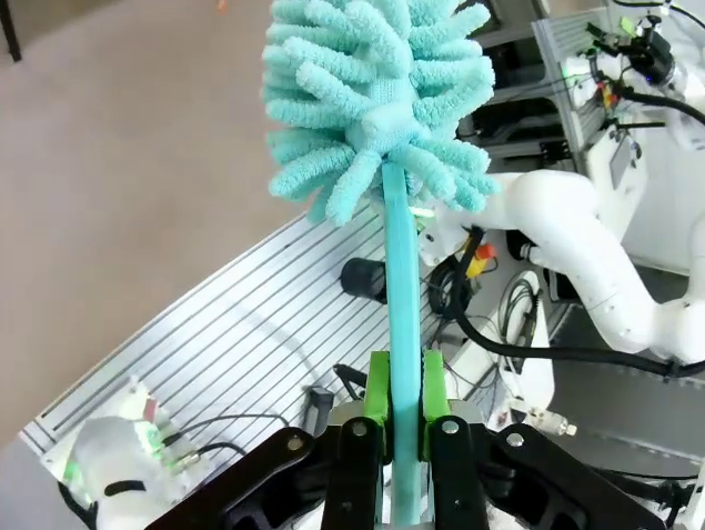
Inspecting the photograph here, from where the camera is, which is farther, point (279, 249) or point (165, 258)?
point (279, 249)

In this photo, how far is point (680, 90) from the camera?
50.9cm

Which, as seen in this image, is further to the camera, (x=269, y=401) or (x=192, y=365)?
(x=269, y=401)

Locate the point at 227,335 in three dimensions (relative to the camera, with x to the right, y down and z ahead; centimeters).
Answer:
(-21.9, 12.2, 67.4)

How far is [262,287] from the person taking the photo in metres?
0.710

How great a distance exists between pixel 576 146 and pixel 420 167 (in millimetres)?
1843

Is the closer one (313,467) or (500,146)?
(313,467)

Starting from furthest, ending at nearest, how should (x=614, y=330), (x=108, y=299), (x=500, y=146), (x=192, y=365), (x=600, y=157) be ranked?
1. (x=500, y=146)
2. (x=600, y=157)
3. (x=192, y=365)
4. (x=614, y=330)
5. (x=108, y=299)

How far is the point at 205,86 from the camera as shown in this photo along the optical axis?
468 mm

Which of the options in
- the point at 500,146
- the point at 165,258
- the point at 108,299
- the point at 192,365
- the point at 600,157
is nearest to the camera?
the point at 108,299

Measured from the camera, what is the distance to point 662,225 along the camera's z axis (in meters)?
2.779

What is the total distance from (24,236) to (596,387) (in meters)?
3.051

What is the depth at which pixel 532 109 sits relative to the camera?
2109 millimetres

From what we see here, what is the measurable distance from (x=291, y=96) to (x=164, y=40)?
0.433 meters

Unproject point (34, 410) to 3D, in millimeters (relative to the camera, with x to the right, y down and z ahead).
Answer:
(-392, 178, 362)

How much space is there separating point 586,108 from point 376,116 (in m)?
1.983

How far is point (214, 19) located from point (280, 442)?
0.551m

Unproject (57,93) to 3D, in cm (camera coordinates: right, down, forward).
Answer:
(-34.7, -20.2, 35.1)

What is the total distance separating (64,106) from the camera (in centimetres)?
36.1

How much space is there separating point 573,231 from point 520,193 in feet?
0.354

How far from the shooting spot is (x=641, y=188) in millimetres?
2173

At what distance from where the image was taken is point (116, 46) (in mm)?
385

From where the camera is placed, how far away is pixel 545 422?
45.77 inches
